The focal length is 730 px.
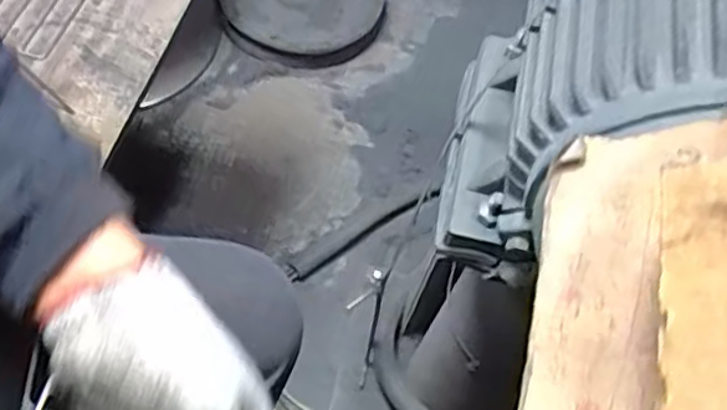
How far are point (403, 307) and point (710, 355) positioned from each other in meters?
0.777

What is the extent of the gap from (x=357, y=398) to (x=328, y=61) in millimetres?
583

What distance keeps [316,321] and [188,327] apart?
0.667 m

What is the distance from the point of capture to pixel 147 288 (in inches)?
13.28

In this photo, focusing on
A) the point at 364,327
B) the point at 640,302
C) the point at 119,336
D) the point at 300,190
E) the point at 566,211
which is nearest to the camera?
the point at 640,302

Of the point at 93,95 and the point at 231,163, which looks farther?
the point at 231,163

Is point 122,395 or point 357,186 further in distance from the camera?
point 357,186

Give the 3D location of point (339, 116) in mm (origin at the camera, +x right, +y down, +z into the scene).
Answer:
(-43, -144, 1225)

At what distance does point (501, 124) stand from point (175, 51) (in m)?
0.811

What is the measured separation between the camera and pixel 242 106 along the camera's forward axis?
1212 millimetres

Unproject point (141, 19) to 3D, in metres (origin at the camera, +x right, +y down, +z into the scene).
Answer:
(-0.185, -0.154, 0.599)

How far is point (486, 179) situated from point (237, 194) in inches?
25.81

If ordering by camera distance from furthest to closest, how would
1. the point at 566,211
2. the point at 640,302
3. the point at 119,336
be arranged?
the point at 119,336, the point at 566,211, the point at 640,302

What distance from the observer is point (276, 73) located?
4.086ft

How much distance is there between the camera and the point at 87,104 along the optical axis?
54.5cm

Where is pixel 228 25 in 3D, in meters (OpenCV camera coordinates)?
(-0.233, -0.304, 1.249)

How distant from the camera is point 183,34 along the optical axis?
1.256m

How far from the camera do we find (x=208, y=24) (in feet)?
4.110

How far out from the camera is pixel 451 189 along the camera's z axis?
0.550 m

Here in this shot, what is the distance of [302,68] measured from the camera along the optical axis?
1248mm

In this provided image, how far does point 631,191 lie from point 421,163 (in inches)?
36.41

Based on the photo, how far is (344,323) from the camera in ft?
3.250

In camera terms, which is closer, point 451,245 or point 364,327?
point 451,245
